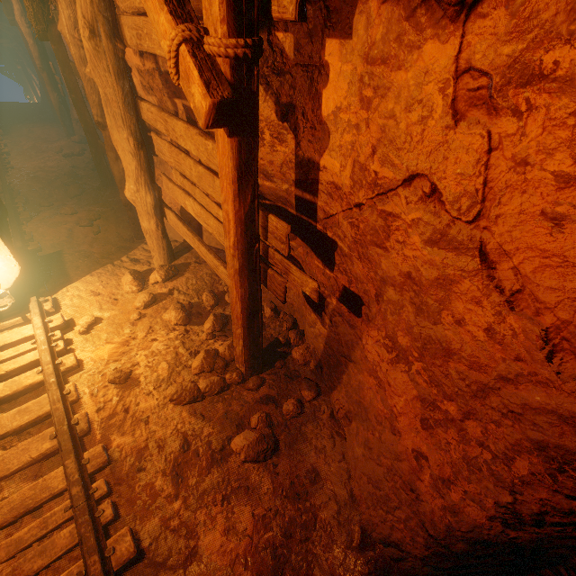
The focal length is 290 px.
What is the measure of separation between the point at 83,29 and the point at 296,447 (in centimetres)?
461

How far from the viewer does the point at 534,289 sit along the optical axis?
4.11 feet

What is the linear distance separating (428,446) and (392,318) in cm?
88

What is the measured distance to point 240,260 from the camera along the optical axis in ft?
7.25

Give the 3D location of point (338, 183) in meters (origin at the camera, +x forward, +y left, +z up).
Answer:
(2.09, -0.37, 0.76)

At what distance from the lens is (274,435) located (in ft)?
9.61

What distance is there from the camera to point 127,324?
394 cm

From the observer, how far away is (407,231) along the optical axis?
67.2 inches

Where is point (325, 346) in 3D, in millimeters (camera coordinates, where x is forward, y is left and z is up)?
(3152, -409, -645)

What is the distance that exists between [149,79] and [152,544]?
500 centimetres

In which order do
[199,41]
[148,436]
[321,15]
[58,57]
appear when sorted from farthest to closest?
1. [58,57]
2. [148,436]
3. [321,15]
4. [199,41]

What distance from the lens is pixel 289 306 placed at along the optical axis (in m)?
4.07

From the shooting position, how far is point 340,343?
2.86 m

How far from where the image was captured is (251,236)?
2113 mm

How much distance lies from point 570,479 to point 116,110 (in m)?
4.77

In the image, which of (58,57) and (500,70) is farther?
(58,57)

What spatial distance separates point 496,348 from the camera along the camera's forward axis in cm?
146

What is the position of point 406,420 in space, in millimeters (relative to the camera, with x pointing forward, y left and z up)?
(2080, -855, -959)

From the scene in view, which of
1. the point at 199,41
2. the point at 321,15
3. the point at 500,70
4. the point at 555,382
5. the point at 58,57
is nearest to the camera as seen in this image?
the point at 500,70

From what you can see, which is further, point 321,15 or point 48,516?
point 48,516

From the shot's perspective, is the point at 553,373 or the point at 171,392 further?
the point at 171,392

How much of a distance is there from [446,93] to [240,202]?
1225 millimetres

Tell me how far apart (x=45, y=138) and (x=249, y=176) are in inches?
453
